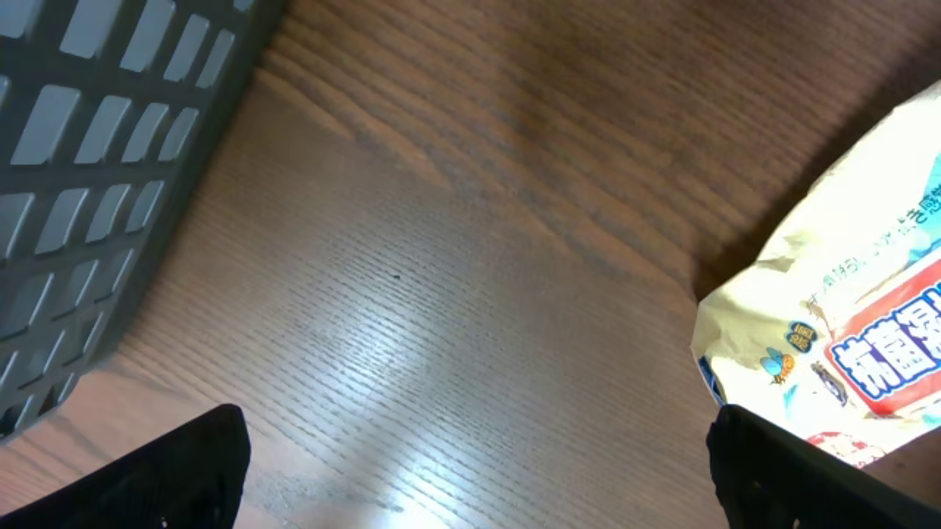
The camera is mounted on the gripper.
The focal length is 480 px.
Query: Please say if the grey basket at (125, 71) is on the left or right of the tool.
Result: left
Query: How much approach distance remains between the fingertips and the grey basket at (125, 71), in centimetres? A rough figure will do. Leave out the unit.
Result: 9
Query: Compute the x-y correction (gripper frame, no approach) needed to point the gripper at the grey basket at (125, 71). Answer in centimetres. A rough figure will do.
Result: left by 11 and up by 6
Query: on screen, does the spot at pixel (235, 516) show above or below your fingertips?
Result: below
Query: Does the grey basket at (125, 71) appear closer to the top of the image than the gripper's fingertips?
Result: yes
